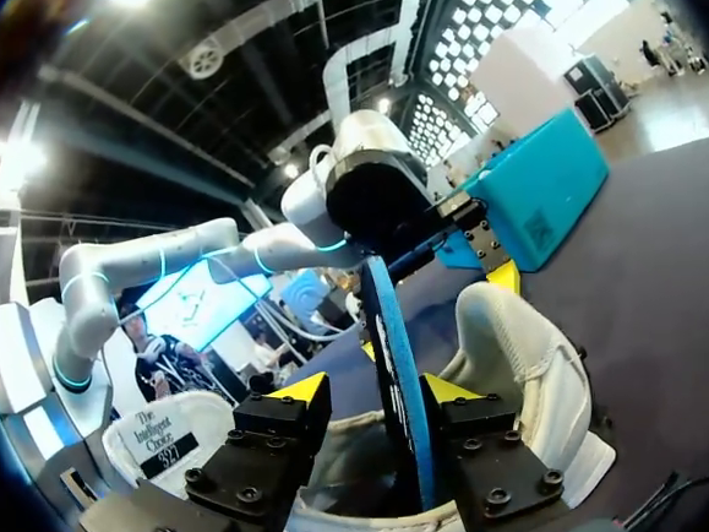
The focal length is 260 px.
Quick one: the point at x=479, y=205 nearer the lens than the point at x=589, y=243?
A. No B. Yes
B
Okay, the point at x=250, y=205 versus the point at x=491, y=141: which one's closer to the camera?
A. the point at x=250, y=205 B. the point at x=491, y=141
B
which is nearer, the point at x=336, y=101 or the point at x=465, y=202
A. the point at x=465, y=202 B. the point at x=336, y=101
A
